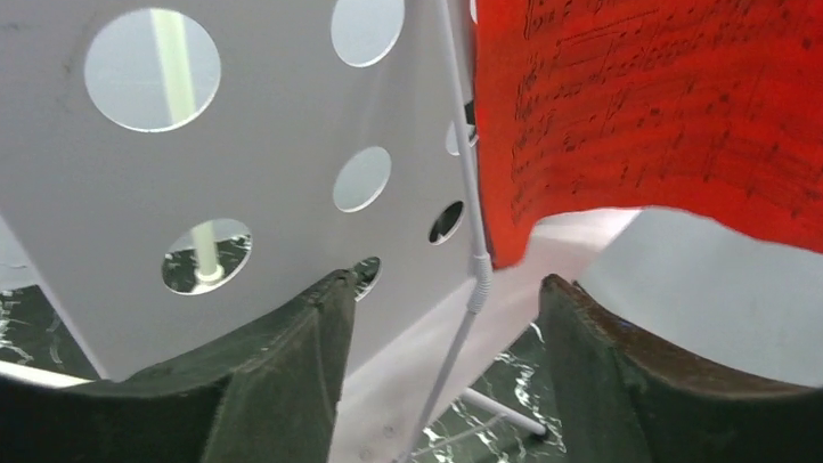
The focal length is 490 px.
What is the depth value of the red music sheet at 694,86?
~8.0 inches
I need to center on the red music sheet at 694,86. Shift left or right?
right
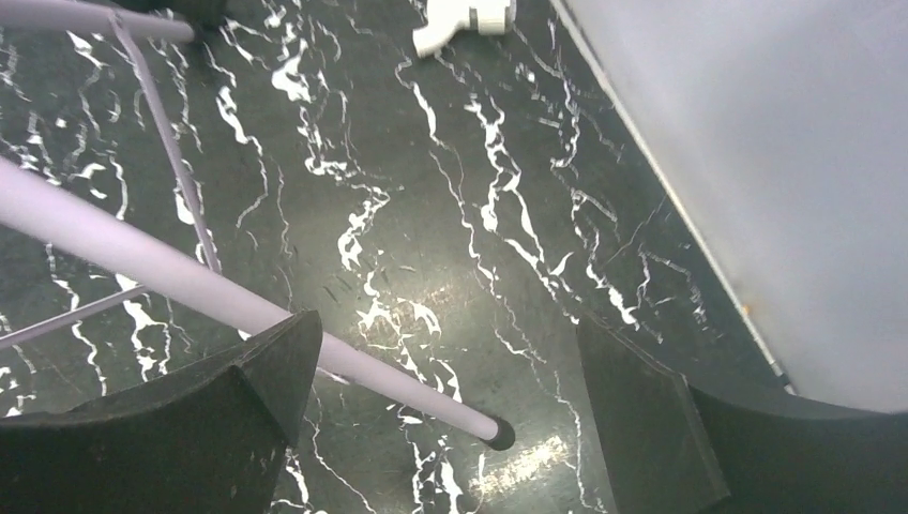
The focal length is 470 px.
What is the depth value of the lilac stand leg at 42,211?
~4.5 inches
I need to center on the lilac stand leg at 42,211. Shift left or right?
left
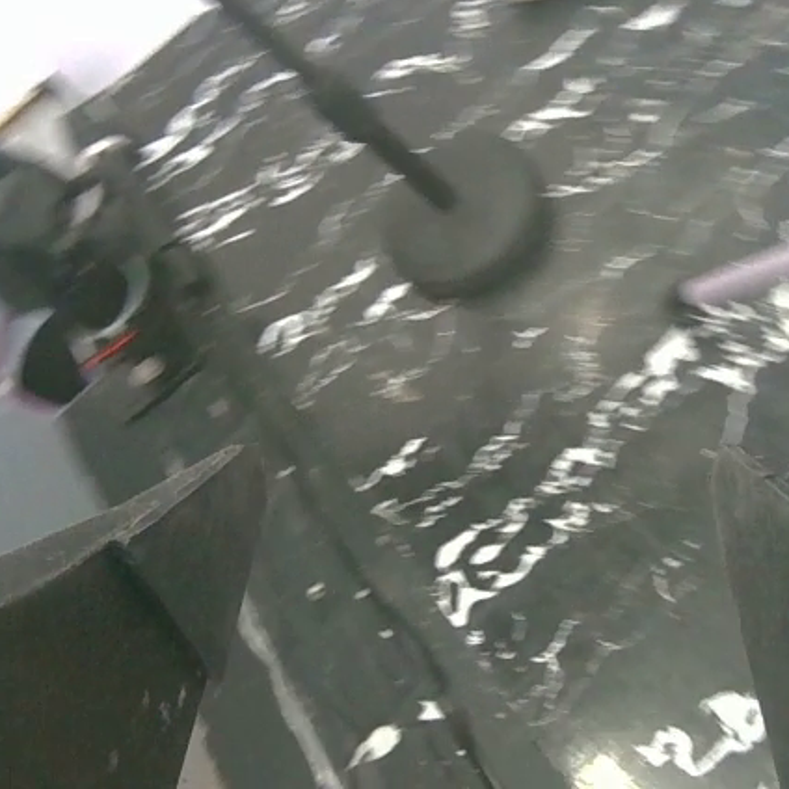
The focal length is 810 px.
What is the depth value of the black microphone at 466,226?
~19.7 inches
